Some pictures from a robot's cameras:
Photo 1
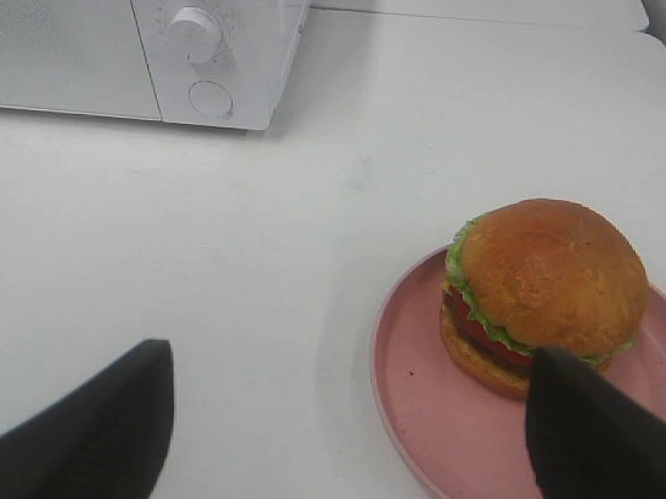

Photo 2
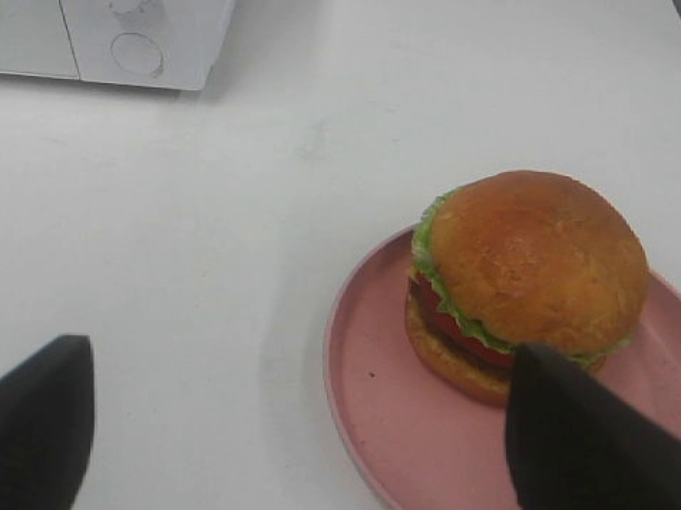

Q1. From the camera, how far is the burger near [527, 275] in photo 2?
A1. Roughly 32.6 centimeters

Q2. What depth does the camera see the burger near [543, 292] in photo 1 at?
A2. Roughly 31.7 centimeters

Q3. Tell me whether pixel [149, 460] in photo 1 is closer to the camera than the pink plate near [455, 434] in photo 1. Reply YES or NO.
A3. YES

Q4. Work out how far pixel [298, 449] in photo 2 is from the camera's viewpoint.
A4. Roughly 36.7 centimeters

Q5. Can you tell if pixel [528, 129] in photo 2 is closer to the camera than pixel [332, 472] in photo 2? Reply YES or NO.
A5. NO

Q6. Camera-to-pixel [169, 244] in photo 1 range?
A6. Roughly 46.3 centimeters

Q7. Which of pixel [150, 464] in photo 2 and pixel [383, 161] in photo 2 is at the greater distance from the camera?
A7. Pixel [383, 161] in photo 2

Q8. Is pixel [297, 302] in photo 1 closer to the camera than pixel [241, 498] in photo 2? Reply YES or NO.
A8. NO

